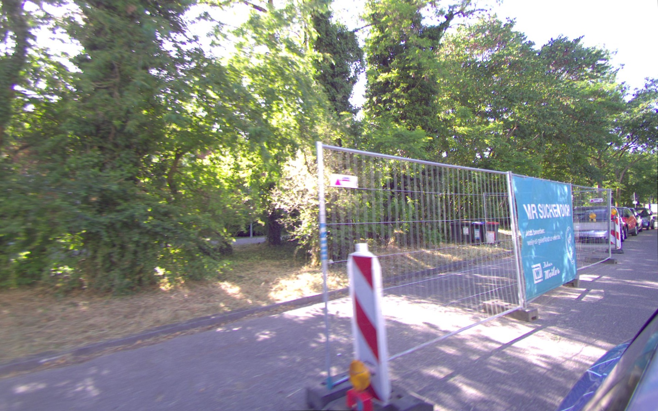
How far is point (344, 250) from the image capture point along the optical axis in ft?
29.7

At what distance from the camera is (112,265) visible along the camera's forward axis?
570cm

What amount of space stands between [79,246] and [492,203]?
622 centimetres

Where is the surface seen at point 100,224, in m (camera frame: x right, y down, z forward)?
(-3.30, 0.32, 5.01)

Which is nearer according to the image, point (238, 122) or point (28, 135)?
point (238, 122)

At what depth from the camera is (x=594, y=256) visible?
9.60m

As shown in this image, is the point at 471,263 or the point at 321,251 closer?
the point at 321,251

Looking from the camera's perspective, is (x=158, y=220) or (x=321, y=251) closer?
(x=158, y=220)

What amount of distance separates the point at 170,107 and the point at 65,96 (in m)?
2.13

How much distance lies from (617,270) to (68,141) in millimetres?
11657

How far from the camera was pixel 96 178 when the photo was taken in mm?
5100

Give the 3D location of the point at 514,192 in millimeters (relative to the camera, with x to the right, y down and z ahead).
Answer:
(2687, -123, 4809)

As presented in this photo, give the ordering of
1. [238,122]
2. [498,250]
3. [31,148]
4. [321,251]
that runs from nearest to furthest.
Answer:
[238,122]
[31,148]
[321,251]
[498,250]

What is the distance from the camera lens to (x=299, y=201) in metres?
8.69

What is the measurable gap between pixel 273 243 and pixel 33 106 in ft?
27.8

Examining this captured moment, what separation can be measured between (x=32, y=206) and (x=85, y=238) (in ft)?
3.93

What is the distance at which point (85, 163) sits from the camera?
551cm

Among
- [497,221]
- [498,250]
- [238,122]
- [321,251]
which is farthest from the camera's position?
[498,250]

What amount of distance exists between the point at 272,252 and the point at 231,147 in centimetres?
550

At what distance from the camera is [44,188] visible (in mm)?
5014

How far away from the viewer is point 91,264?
5538 mm

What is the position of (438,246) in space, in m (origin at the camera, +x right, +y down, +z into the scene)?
(3.95, 1.49, 11.75)

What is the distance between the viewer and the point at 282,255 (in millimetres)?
10223
